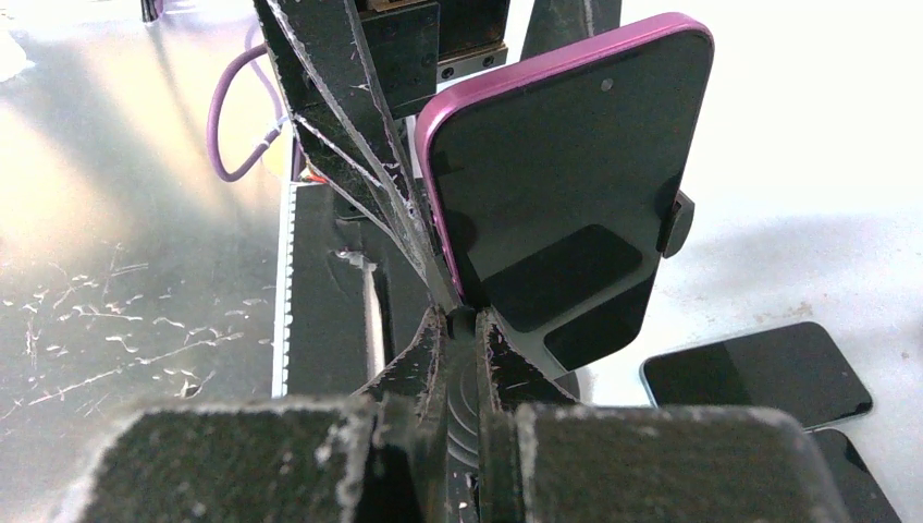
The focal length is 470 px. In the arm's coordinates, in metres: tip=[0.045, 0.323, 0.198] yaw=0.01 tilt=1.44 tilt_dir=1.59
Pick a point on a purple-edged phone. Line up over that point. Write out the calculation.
Purple-edged phone: pixel (552, 138)
Where the gripper would land: (463, 318)
Offset right in the image ≈ 0.021 m
Offset up in the image ≈ 0.014 m
Image right, in the arm's axes = (cos(yaw), sin(yaw)) = (cos(0.01), sin(0.01)) = (1.000, 0.010)
Image up, in the arm's axes = (-sin(yaw), cos(yaw)) = (-0.010, 1.000)
Move = offset right * image right + offset up * image up = 0.021 * (1.000, 0.010) + 0.014 * (-0.010, 1.000) = (0.021, 0.014) m
Goal = tip + move = (0.045, 0.323) + (0.021, 0.014) = (0.066, 0.337) m
Length of the move = sqrt(0.021^2 + 0.014^2) = 0.025 m
Already lined up (within 0.02 m)? 0.025 >= 0.02, so no
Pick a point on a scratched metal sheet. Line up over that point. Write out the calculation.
Scratched metal sheet: pixel (139, 244)
Where the gripper would land: (463, 318)
Offset right in the image ≈ -0.280 m
Offset up in the image ≈ 0.157 m
Image right, in the arm's axes = (cos(yaw), sin(yaw)) = (cos(0.01), sin(0.01)) = (1.000, 0.010)
Image up, in the arm's axes = (-sin(yaw), cos(yaw)) = (-0.010, 1.000)
Move = offset right * image right + offset up * image up = -0.280 * (1.000, 0.010) + 0.157 * (-0.010, 1.000) = (-0.282, 0.154) m
Goal = tip + move = (0.045, 0.323) + (-0.282, 0.154) = (-0.237, 0.477) m
Length of the move = sqrt((-0.282)^2 + 0.154^2) = 0.321 m
Already lined up (within 0.02 m)? 0.321 >= 0.02, so no
